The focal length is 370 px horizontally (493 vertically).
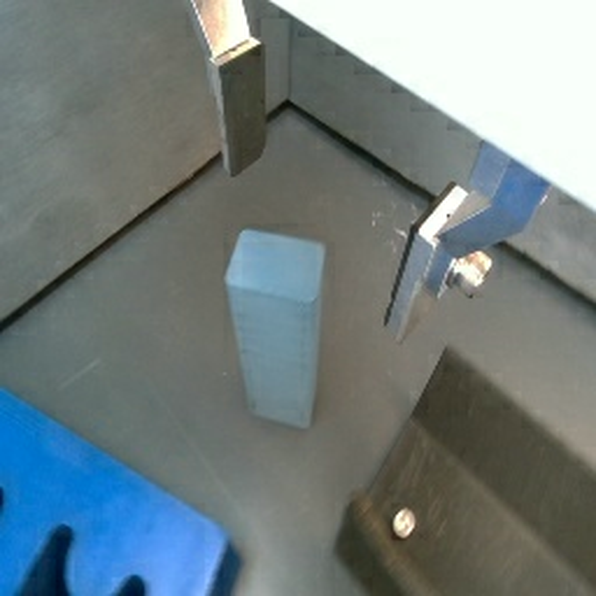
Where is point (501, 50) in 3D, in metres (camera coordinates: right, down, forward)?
(0.037, -0.033, 0.063)

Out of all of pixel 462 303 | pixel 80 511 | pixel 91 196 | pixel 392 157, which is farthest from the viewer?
pixel 392 157

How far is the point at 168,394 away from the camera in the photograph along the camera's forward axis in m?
0.25

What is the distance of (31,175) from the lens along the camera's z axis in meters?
0.27

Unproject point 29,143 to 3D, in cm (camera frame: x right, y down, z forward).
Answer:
(-19.7, -8.9, 27.2)

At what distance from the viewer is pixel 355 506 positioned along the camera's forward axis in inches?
5.56

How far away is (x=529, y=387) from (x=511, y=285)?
0.07 meters

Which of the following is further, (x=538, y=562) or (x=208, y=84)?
(x=208, y=84)

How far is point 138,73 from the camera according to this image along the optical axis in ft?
1.02

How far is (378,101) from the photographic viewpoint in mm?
346

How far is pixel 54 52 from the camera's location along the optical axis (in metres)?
0.28

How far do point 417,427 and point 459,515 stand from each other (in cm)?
4.2

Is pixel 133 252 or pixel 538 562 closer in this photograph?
pixel 538 562

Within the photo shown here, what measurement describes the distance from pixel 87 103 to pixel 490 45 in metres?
0.32

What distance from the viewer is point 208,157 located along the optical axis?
13.88 inches

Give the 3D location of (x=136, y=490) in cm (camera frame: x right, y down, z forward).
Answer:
(-7.2, 6.6, 16.8)

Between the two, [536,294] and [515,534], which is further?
[536,294]

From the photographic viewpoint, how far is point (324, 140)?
37.7 centimetres

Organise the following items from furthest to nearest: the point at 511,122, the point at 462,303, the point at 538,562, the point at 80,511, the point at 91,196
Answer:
1. the point at 91,196
2. the point at 462,303
3. the point at 538,562
4. the point at 80,511
5. the point at 511,122

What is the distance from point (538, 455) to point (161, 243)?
288 millimetres

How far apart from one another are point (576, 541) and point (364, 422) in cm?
11.5

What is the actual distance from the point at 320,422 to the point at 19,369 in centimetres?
21.4

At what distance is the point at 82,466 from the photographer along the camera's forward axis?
17.3 centimetres
